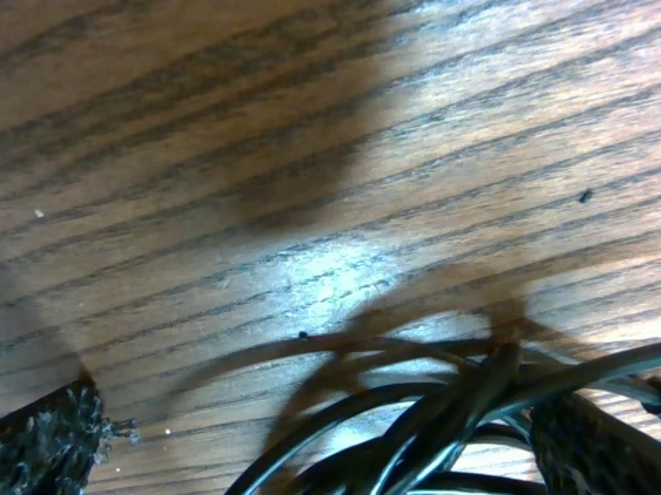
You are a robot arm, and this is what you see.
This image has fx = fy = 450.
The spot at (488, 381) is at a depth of ninety millimetres.
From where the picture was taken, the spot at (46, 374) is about ninety millimetres away.
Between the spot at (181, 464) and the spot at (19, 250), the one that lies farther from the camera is the spot at (181, 464).
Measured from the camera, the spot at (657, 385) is one hundred ten millimetres away.
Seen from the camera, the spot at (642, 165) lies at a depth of eighty millimetres.
